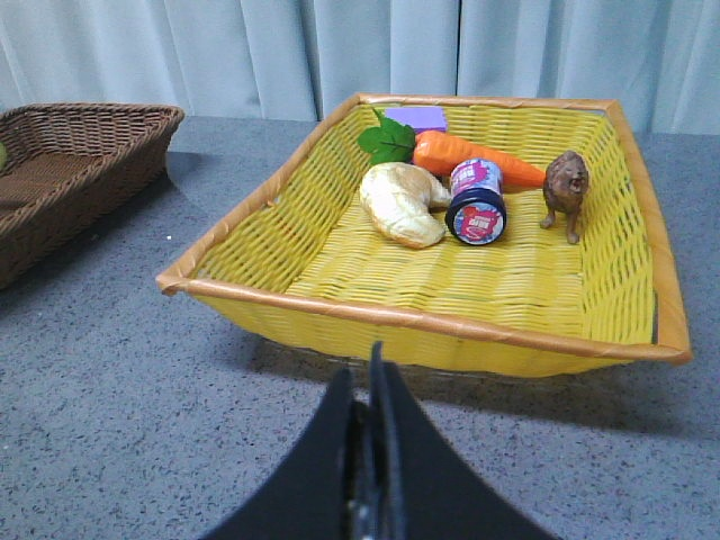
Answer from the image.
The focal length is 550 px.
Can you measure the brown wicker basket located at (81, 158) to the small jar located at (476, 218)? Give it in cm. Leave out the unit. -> 49.5
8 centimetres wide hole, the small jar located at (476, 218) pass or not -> Yes
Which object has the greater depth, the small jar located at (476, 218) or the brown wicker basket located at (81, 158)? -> brown wicker basket
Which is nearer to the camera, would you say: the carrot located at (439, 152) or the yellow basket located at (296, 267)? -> yellow basket
